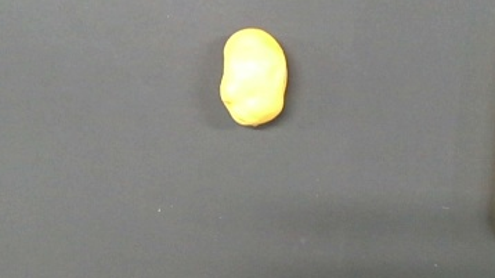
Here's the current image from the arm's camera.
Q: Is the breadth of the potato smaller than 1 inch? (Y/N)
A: N
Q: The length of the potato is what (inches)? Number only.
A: 3.7
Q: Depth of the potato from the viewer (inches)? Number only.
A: 20.2
